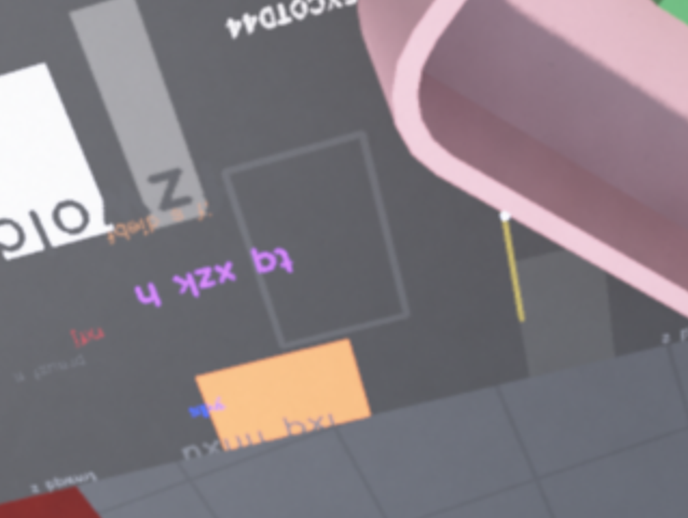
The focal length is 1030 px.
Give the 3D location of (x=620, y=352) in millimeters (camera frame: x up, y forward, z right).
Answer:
(-25, 278, 71)

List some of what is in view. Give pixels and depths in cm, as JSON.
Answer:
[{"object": "tray", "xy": [643, 91], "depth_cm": 23.6}]

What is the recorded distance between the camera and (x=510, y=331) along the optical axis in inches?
10.65

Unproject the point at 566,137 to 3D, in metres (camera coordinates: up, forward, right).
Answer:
(0.027, 0.239, 0.049)

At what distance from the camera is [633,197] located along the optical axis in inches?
9.84

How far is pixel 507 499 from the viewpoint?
30.4 cm

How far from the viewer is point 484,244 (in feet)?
0.84

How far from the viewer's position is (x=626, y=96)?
0.24 meters

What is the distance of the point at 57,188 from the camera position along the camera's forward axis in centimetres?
23.4

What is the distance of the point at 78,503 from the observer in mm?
1146

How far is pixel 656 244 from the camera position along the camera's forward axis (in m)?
0.23
